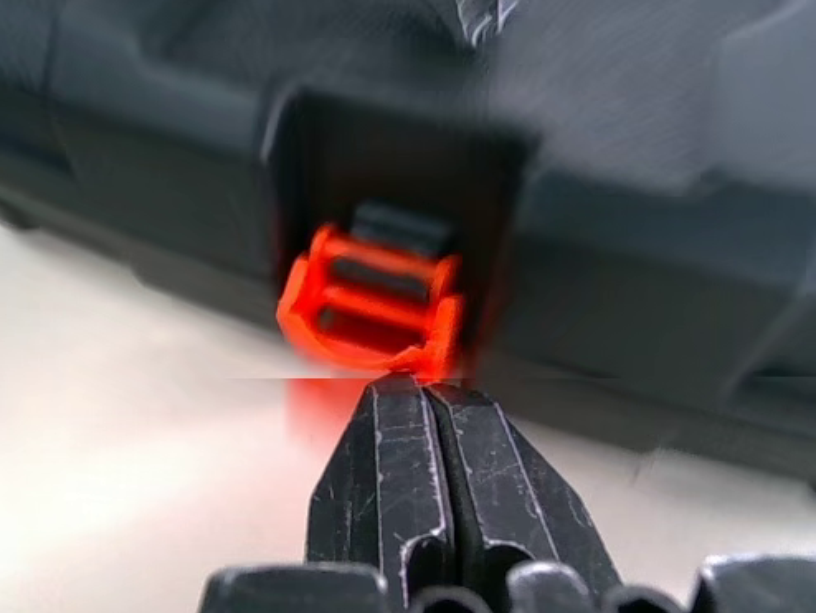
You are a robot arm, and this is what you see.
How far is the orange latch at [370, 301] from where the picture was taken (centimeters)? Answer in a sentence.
In camera coordinates, the orange latch at [370, 301] has a depth of 11.4 cm.
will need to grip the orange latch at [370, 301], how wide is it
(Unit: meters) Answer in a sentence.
The physical width of the orange latch at [370, 301] comes out to 0.030 m.
